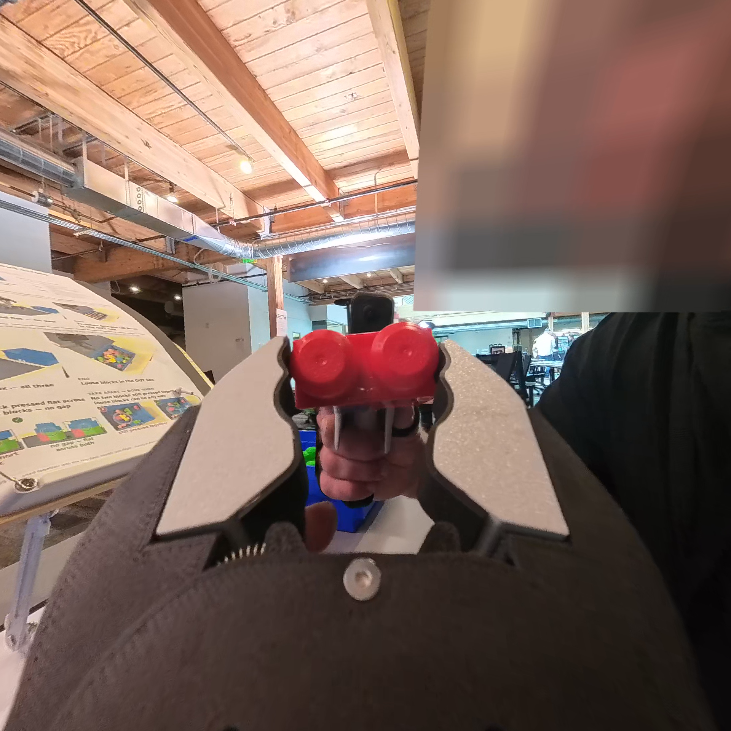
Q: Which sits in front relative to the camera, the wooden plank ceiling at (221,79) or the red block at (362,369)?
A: The red block is the nearer one.
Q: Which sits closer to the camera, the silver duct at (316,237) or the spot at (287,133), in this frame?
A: The spot at (287,133) is in front.
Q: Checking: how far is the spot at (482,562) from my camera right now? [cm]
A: Its depth is about 5 cm.
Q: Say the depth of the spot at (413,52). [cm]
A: About 239 cm.
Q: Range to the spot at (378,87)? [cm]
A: The spot at (378,87) sits about 275 cm away.
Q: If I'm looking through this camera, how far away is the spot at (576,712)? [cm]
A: Around 4 cm.
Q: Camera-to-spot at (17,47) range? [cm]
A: 211 cm, roughly.
